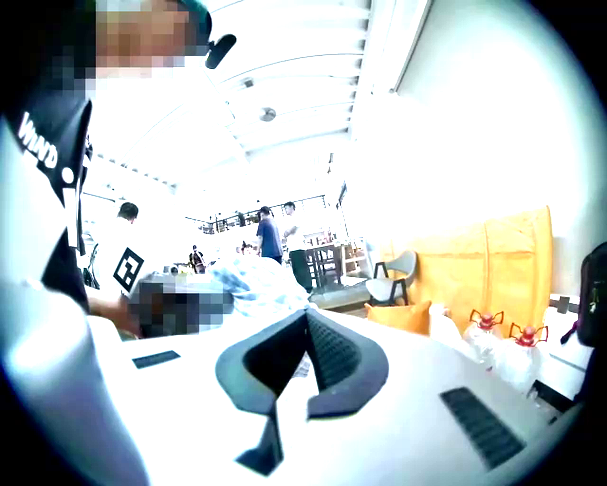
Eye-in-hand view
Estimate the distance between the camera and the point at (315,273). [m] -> Seen from the camera, the point at (315,273) lies at a depth of 2.59 m.
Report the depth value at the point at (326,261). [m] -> In this image, the depth of the point at (326,261) is roughly 2.67 m.
